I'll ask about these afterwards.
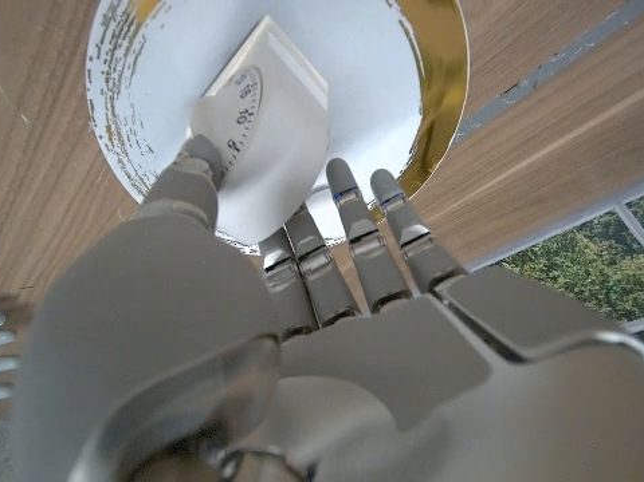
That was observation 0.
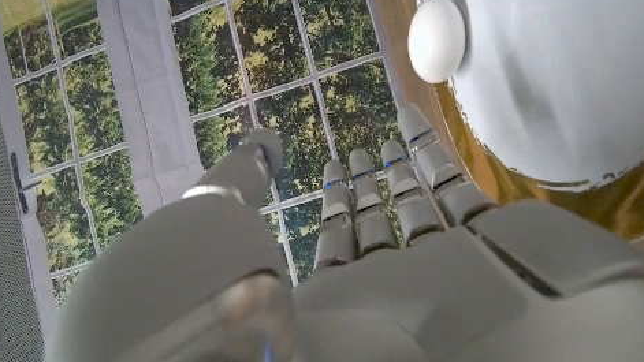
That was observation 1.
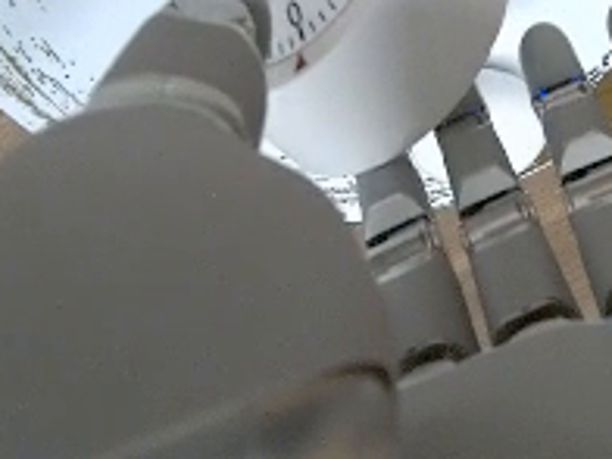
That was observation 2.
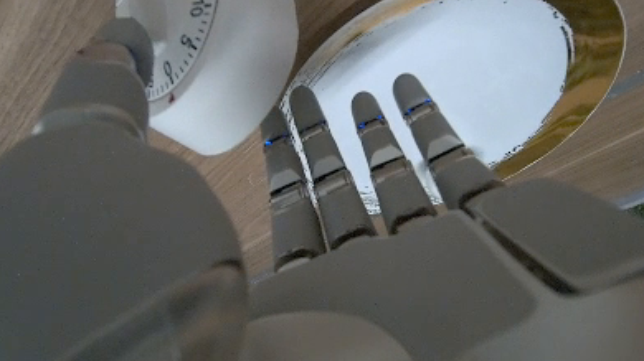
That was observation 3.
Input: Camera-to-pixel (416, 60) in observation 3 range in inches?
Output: 9.6
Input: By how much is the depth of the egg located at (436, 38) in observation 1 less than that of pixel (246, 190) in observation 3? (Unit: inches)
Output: 5.3
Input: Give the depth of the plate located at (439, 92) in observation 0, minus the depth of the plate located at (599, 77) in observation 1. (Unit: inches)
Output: 4.1
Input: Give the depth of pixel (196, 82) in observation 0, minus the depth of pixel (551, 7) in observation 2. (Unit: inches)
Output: -2.2
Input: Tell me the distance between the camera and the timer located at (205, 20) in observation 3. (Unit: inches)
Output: 5.0
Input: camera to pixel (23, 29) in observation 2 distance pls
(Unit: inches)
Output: 9.6
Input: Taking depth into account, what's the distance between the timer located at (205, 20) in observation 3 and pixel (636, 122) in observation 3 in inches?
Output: 16.2
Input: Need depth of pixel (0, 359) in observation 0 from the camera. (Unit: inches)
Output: 12.0
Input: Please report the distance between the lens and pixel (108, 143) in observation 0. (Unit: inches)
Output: 7.7
